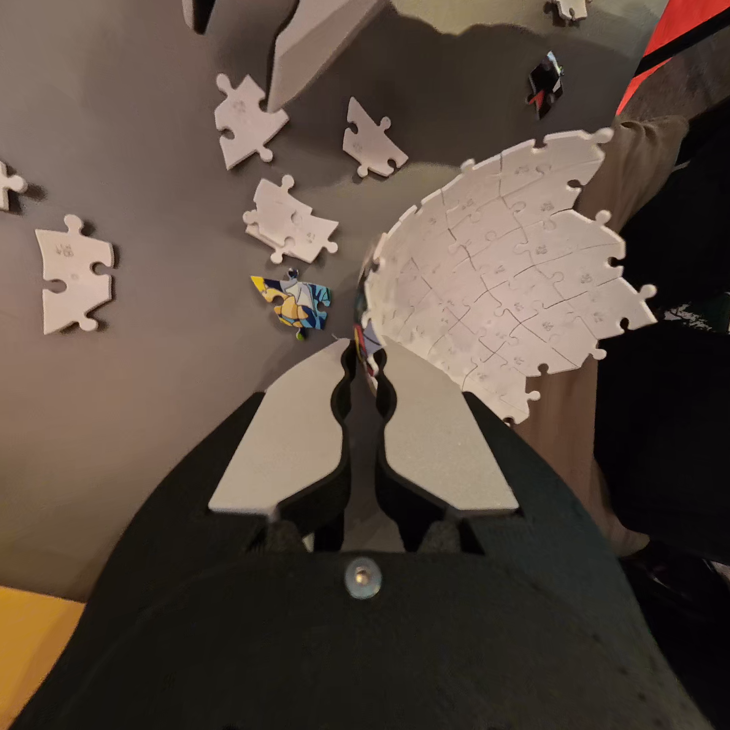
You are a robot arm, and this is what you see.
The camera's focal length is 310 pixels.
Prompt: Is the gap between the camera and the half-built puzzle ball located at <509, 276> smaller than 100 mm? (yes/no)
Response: no

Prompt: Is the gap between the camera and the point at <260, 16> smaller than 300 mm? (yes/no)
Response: yes

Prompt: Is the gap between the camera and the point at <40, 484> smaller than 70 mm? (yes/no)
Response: no

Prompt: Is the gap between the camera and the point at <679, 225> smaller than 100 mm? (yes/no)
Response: no

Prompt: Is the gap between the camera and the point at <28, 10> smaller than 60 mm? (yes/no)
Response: no

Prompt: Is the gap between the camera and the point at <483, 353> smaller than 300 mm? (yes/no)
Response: yes

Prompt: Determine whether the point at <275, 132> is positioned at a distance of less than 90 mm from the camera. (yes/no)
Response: no

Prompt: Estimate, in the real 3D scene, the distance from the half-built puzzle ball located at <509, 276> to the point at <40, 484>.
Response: I'd say 236 mm.

